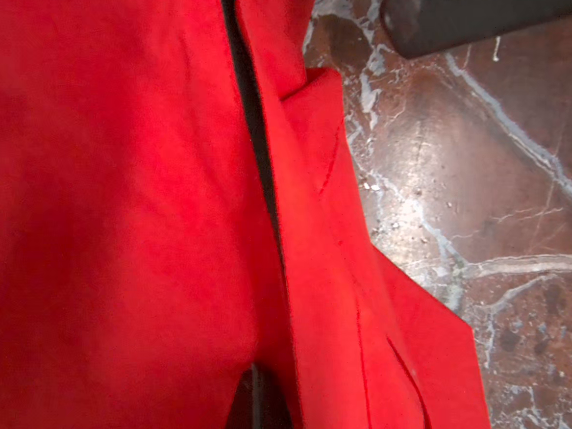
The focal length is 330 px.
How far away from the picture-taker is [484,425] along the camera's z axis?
15.2 centimetres

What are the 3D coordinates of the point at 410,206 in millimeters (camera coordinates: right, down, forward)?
(58, -4, 162)

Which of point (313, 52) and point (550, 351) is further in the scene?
point (550, 351)

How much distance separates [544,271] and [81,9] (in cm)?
22.1

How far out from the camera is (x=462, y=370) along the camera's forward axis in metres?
0.148

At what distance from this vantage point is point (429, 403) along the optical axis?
139mm

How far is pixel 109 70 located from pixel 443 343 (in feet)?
0.527

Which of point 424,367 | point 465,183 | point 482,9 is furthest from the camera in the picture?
point 465,183

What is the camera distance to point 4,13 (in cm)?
10.2

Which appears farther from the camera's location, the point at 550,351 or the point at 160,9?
the point at 550,351

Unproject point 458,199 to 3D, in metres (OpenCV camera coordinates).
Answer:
(0.081, -0.007, 0.164)

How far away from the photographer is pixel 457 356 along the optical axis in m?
0.147

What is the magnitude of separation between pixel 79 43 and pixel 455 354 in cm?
18.1

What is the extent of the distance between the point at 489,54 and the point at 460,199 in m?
0.064

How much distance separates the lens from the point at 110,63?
0.102 metres

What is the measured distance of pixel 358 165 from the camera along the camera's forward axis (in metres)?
0.158

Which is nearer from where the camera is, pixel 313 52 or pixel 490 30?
pixel 490 30

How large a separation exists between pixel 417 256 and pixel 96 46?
15.6cm

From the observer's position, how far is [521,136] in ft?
0.534

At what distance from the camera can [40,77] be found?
0.103 meters

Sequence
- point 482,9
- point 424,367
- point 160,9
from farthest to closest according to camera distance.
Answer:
point 424,367 → point 160,9 → point 482,9

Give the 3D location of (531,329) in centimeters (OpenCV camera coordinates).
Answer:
(11.8, 5.2, 17.2)

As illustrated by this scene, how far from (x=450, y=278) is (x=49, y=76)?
0.185 meters
